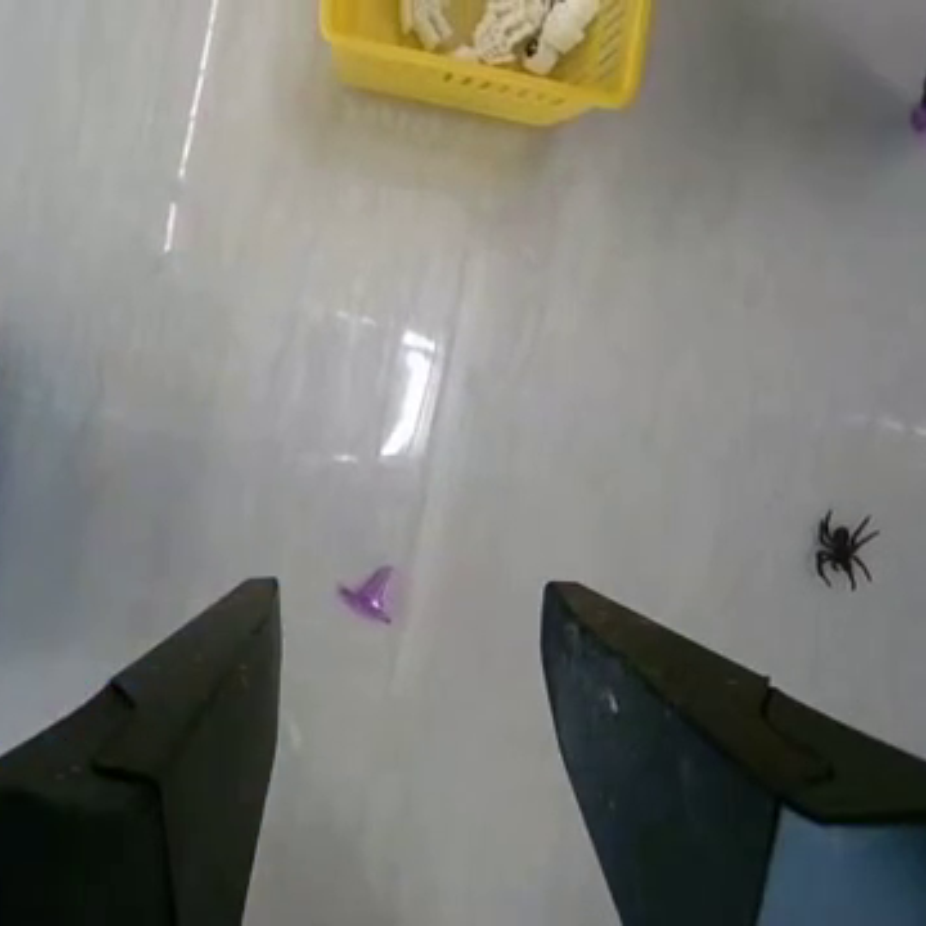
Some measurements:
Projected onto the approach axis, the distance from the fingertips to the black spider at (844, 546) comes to 23.2 cm.
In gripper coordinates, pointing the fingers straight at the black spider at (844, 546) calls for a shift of 20.9 cm to the right and 9.8 cm down.
